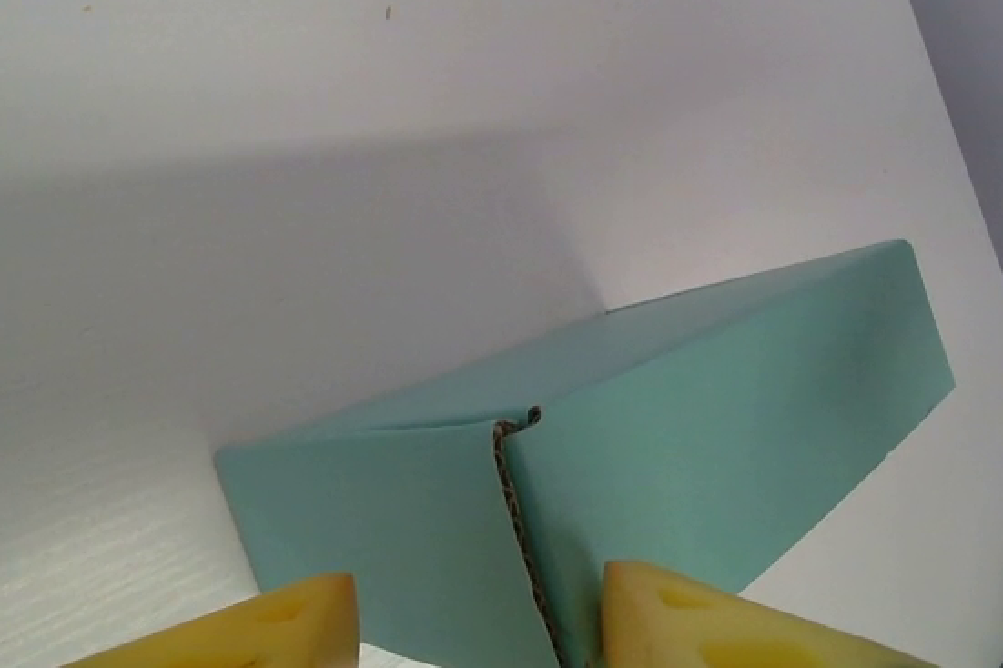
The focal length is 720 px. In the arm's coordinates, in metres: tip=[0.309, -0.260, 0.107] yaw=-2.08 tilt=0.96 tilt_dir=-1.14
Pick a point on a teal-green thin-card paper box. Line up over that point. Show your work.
Teal-green thin-card paper box: pixel (687, 430)
Spot straight below the gripper: (203, 577)
Gap right in the image: about 0.043 m
Gap up in the image: about 0.026 m
Image right, in the arm's axes = (cos(yaw), sin(yaw)) = (cos(-2.08), sin(-2.08)) = (-0.487, -0.873)
Image up, in the arm's axes = (-sin(yaw), cos(yaw)) = (0.873, -0.487)
Move = gap right * image right + gap up * image up = 0.043 * (-0.487, -0.873) + 0.026 * (0.873, -0.487) = (0.002, -0.050) m
Target = tip + move = (0.309, -0.260) + (0.002, -0.050) = (0.311, -0.310) m
Distance to move = sqrt(0.002^2 + (-0.050)^2) = 0.050 m
Lined up before moving (within 0.02 m)? 0.050 >= 0.02, so no
